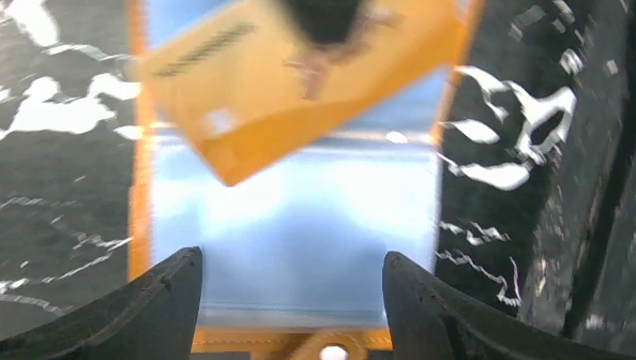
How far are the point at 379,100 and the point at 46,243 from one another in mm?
124

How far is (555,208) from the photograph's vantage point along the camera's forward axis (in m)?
0.19

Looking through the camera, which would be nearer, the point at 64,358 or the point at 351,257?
the point at 64,358

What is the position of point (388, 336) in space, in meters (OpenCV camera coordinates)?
(0.025, 0.056, 0.163)

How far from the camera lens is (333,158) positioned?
0.16 m

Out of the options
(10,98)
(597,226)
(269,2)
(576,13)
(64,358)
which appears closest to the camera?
(64,358)

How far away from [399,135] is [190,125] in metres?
0.07

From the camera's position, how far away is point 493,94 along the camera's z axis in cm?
17.3

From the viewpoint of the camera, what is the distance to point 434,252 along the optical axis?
0.587 ft

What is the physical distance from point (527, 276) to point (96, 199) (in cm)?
16.7

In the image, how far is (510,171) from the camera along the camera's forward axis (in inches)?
7.04

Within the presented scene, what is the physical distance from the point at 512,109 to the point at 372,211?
0.07m

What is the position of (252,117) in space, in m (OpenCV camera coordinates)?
(-0.019, -0.017, 0.130)

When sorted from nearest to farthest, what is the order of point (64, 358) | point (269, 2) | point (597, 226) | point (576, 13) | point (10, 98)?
point (64, 358) < point (269, 2) < point (10, 98) < point (576, 13) < point (597, 226)

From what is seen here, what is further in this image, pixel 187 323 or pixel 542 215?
pixel 542 215

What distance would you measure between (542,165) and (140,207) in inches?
5.87

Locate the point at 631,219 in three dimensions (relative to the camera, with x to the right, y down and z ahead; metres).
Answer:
(0.128, 0.016, 0.194)

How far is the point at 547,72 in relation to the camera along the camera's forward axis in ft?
0.57

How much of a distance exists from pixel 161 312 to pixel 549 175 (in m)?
0.15

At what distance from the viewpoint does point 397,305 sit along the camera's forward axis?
0.13 m

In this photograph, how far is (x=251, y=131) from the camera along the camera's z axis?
5.26 inches

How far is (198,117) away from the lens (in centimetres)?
12.2
